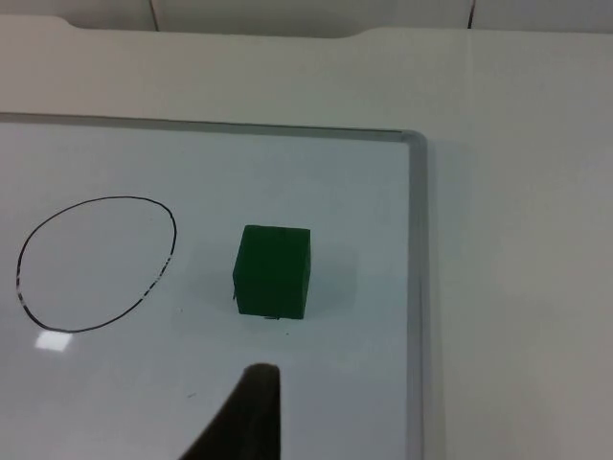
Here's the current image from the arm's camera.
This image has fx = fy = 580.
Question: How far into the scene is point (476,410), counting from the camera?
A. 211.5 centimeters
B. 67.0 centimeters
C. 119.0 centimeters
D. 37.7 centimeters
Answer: D

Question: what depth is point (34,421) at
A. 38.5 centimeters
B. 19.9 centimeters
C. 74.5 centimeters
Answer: A

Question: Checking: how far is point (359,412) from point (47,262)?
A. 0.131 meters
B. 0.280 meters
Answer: B

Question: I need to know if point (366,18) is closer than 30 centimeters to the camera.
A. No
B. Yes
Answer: A

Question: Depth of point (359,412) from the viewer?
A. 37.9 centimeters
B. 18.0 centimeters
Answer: A

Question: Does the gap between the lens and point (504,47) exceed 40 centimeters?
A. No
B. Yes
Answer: B

